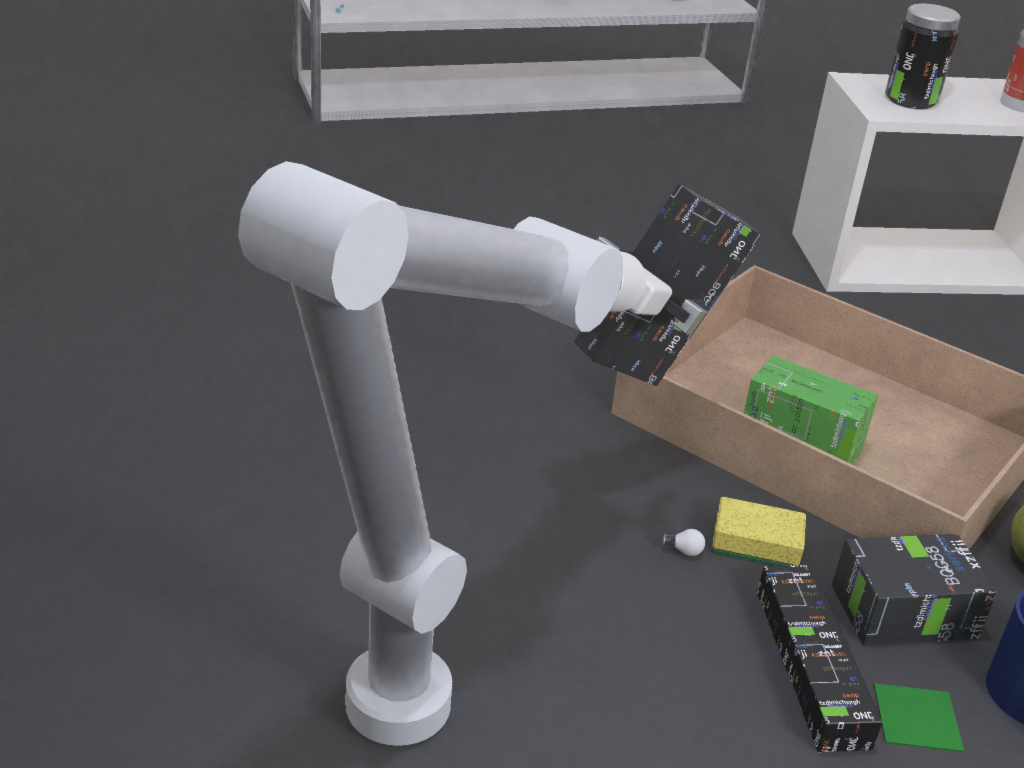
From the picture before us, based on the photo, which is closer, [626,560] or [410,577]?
[410,577]

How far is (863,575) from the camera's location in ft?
3.83

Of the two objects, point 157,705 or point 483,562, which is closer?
point 157,705

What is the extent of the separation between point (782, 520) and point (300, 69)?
1.30 meters

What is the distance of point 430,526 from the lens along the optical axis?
1.26 meters

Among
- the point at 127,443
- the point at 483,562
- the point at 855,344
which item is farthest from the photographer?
the point at 855,344

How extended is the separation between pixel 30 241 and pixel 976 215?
136.9cm

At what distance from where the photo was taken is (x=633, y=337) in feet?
3.93

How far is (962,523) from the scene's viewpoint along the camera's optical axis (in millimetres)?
1218

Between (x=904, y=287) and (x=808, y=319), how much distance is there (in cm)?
22.6

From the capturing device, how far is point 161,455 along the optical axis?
1.32 meters

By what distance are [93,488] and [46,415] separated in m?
0.14

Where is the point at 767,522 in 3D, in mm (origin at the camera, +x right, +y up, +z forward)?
(251, -136, 1261)

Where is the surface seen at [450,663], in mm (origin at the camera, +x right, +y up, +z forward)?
(-54, -243, 1116)

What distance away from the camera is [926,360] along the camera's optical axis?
150.7cm

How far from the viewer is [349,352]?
778 millimetres

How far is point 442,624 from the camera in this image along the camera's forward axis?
1.15m
